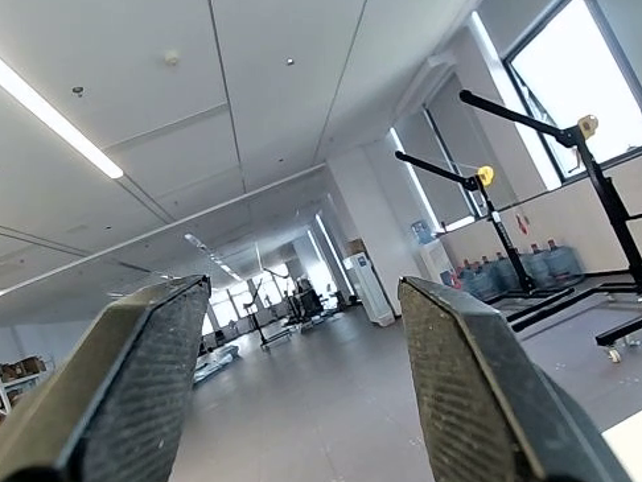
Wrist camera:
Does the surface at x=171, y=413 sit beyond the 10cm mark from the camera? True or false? False
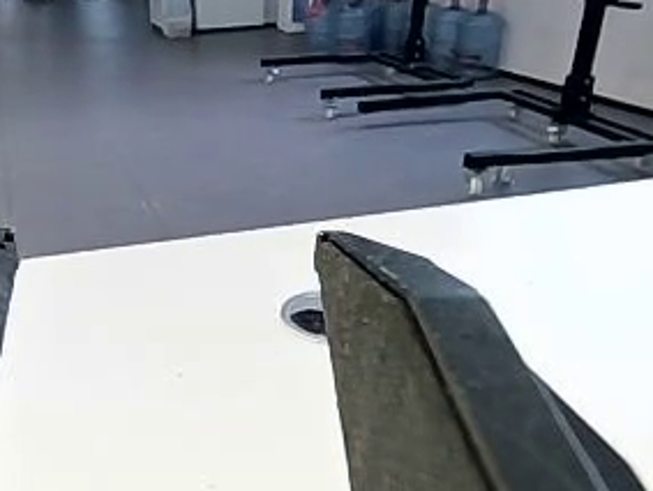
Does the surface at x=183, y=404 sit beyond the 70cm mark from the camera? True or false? False
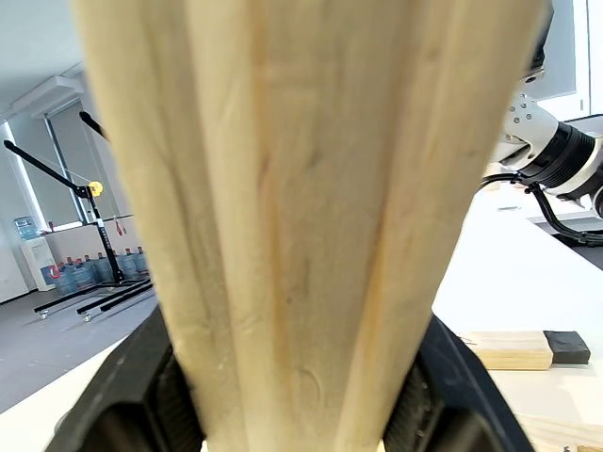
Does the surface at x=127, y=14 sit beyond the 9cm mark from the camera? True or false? False
